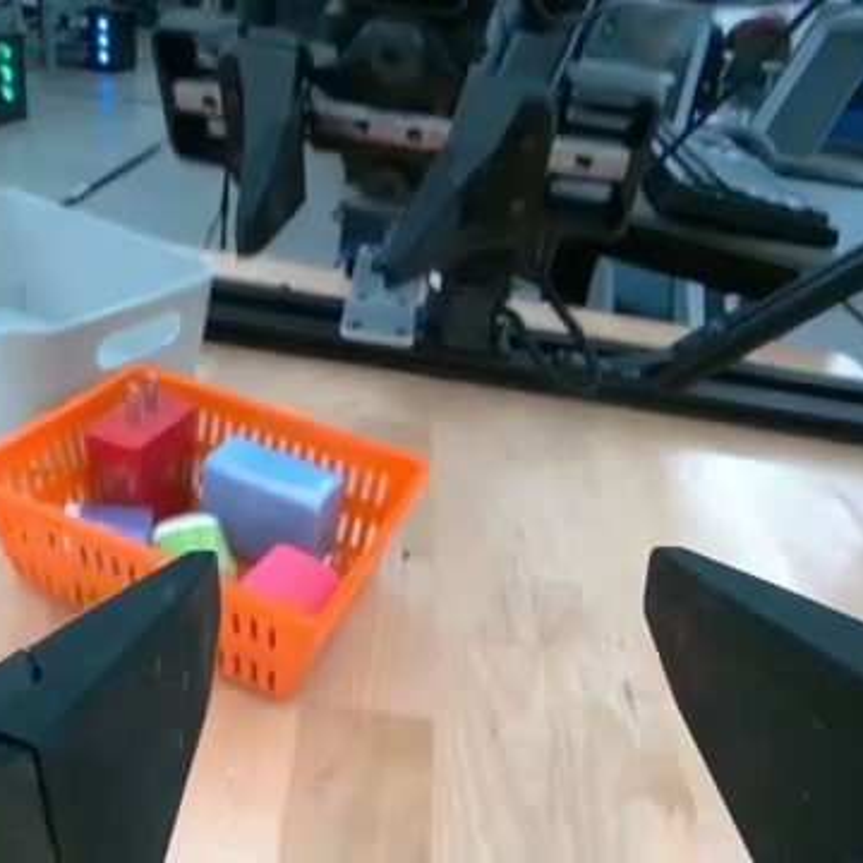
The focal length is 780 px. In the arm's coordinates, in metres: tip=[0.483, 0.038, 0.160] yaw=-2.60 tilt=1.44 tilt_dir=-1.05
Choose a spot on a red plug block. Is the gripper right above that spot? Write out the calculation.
Red plug block: pixel (142, 435)
Going straight down, the gripper lands: below the image
Error right in the image ≈ -0.089 m
Error up in the image ≈ 0.196 m
Image right, in the arm's axes = (cos(yaw), sin(yaw)) = (cos(-2.60), sin(-2.60)) = (-0.857, -0.516)
Image up, in the arm's axes = (-sin(yaw), cos(yaw)) = (0.516, -0.857)
Move = error right × image right + error up × image up = -0.089 × (-0.857, -0.516) + 0.196 × (0.516, -0.857) = (0.177, -0.122) m
New position = tip + move = (0.483, 0.038) + (0.177, -0.122) = (0.660, -0.084) m
Distance to move = √(0.177² + (-0.122)²) = 0.215 m
Lined up (within 0.02 m)? 0.215 ≥ 0.02, so no
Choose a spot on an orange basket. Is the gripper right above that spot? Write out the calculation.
Orange basket: pixel (77, 562)
Going straight down, the gripper lands: below the image
Error right in the image ≈ -0.100 m
Error up in the image ≈ 0.146 m
Image right, in the arm's axes = (cos(yaw), sin(yaw)) = (cos(-2.60), sin(-2.60)) = (-0.857, -0.516)
Image up, in the arm's axes = (-sin(yaw), cos(yaw)) = (0.516, -0.857)
Move = error right × image right + error up × image up = -0.100 × (-0.857, -0.516) + 0.146 × (0.516, -0.857) = (0.161, -0.074) m
New position = tip + move = (0.483, 0.038) + (0.161, -0.074) = (0.644, -0.036) m
Distance to move = √(0.161² + (-0.074)²) = 0.177 m
Lined up (within 0.02 m)? 0.177 ≥ 0.02, so no
